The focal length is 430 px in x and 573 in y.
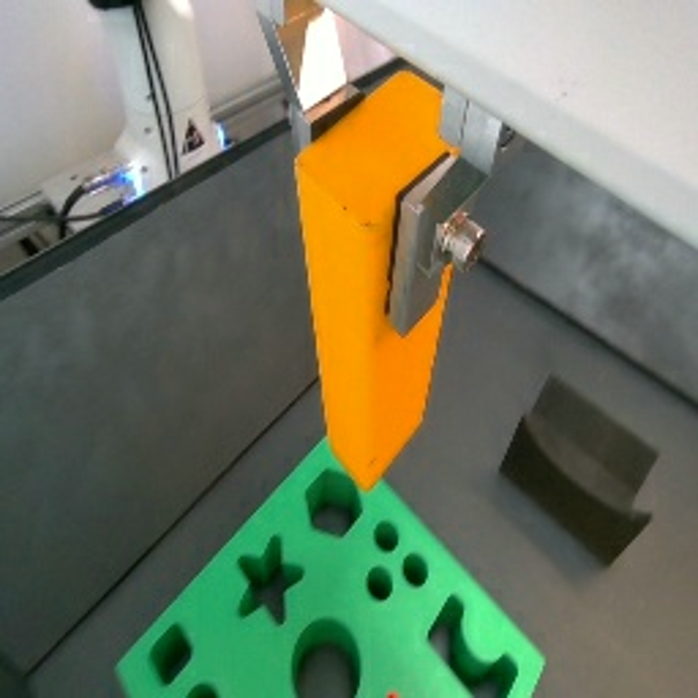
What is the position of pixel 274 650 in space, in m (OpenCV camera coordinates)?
(-0.051, 0.170, 0.322)

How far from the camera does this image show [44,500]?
359 mm

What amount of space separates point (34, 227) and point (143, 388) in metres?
0.492

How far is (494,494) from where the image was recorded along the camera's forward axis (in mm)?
450

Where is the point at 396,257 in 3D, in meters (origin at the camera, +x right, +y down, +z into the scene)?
(0.015, -0.019, 0.118)

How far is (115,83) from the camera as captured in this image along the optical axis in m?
0.835

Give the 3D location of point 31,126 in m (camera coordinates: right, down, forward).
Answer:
(-0.562, -0.307, 0.767)

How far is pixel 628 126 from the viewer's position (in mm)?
61

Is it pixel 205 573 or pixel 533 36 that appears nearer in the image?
pixel 533 36

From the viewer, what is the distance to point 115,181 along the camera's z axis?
2.084ft

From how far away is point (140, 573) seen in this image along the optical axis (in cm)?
39.7

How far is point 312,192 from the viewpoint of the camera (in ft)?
0.400

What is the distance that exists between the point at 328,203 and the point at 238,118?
0.977 meters

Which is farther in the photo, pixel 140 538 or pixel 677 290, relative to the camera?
pixel 677 290

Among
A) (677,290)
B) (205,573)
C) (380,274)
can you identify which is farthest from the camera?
(677,290)

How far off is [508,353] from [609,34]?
52.8 cm

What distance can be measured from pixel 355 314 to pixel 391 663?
262 millimetres

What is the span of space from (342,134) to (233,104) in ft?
3.169

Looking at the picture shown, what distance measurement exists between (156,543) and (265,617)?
14.4 cm

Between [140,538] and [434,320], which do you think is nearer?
[434,320]

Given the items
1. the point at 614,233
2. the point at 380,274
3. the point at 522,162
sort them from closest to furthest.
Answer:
the point at 380,274 → the point at 614,233 → the point at 522,162

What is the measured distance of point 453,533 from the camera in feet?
1.398

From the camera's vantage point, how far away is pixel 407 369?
0.178 m
